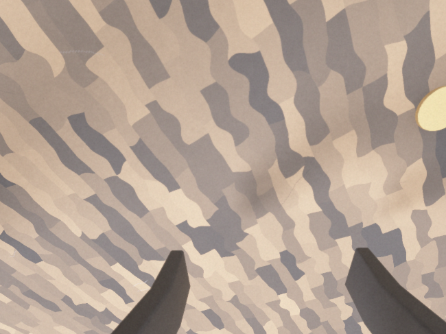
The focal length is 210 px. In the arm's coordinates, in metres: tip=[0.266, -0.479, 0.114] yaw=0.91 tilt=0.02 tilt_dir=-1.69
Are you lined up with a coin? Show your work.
Coin: pixel (440, 108)
Where the gripper would land: (262, 221)
Offset right in the image ≈ 0.073 m
Offset up in the image ≈ 0.062 m
Image right, in the arm's axes = (cos(yaw), sin(yaw)) = (cos(0.91), sin(0.91)) = (0.614, 0.790)
Image up, in the arm's axes = (-sin(yaw), cos(yaw)) = (-0.790, 0.614)
Move = offset right × image right + offset up × image up = 0.073 × (0.614, 0.790) + 0.062 × (-0.790, 0.614) = (-0.004, 0.096) m
New position = tip + move = (0.266, -0.479) + (-0.004, 0.096) = (0.262, -0.383) m
Distance to move = √((-0.004)² + 0.096²) = 0.096 m
Lined up (within 0.02 m)? 0.096 ≥ 0.02, so no
